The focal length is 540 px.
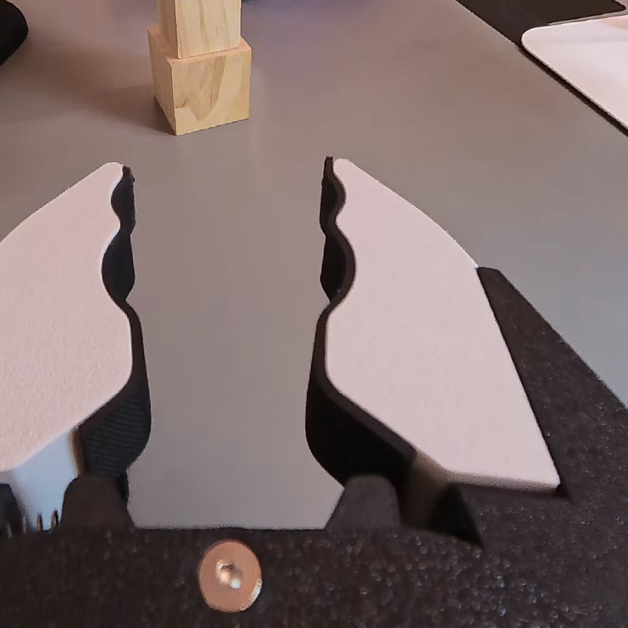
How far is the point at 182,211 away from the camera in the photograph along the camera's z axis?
0.921 ft

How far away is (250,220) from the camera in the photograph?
0.930 feet

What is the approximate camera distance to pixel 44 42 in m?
0.356

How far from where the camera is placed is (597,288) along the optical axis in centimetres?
28.8

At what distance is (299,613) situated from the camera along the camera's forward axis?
0.178 feet

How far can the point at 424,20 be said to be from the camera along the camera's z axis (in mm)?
429

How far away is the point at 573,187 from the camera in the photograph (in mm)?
329

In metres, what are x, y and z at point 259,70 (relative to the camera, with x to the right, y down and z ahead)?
(-0.041, -0.182, 0.364)

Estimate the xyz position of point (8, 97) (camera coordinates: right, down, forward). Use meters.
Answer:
(-0.210, -0.149, 0.315)

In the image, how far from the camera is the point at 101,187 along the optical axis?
104 mm

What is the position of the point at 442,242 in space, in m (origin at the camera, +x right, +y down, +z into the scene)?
(0.022, -0.015, 0.102)

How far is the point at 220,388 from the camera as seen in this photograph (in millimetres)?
231
